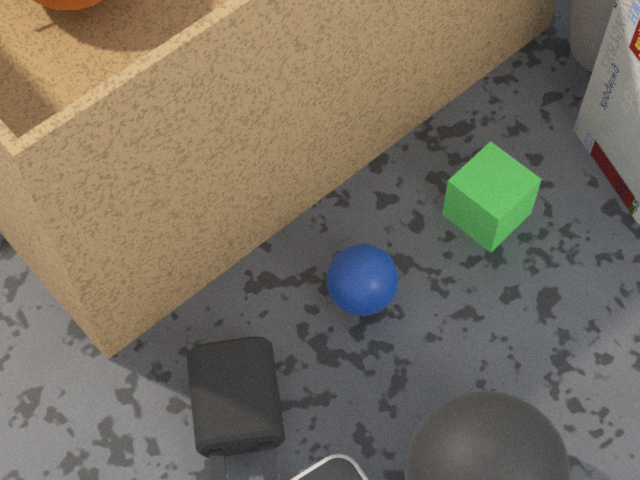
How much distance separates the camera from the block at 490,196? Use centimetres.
51.1 cm.
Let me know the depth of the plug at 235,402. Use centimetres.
47.2 cm.
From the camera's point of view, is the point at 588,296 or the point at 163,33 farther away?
The point at 163,33.
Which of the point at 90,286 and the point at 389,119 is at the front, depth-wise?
The point at 90,286.
